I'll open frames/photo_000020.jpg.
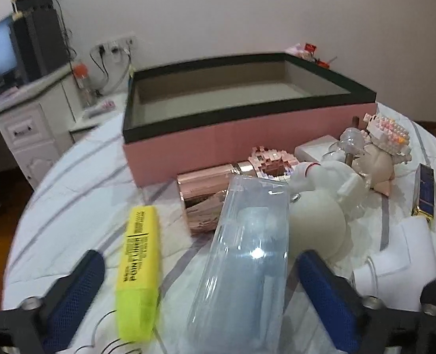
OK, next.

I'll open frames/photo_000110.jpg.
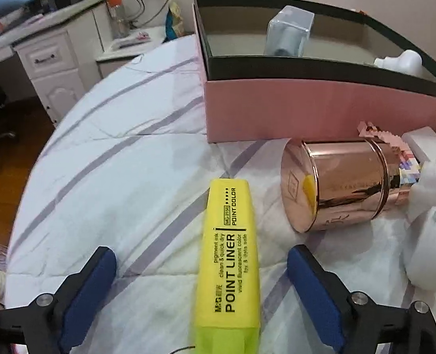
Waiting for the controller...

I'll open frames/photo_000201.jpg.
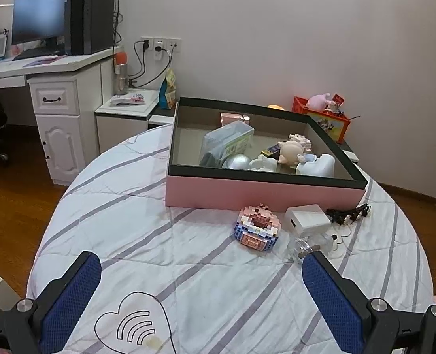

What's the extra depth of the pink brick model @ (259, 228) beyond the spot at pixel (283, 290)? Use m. My estimate is 0.040 m.
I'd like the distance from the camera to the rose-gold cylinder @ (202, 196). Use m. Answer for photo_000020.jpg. I'd say 0.155 m.
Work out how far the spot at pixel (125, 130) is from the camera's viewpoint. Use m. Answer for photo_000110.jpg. Somewhere near 0.165 m.
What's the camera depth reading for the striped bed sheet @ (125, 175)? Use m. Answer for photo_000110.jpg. I'd say 0.138 m.
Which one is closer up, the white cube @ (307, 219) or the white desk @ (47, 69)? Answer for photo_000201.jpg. The closer one is the white cube.
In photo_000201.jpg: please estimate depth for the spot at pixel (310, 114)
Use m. About 1.267 m from the camera.
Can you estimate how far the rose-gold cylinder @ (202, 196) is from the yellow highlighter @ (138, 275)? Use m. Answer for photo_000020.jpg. They're about 0.063 m apart.
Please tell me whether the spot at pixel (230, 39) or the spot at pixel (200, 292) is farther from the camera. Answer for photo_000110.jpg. The spot at pixel (230, 39) is deeper.
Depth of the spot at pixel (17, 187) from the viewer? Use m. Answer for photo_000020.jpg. Looks like 1.414 m.
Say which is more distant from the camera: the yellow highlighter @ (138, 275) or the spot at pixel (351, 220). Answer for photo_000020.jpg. The spot at pixel (351, 220) is farther.
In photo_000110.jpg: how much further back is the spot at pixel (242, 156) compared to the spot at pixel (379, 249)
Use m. The spot at pixel (242, 156) sits 0.041 m further back.
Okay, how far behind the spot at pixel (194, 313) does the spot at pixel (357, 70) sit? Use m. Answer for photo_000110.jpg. The spot at pixel (357, 70) is farther by 0.039 m.
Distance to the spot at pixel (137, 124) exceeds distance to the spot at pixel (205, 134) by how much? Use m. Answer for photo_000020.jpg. It's 0.067 m farther away.
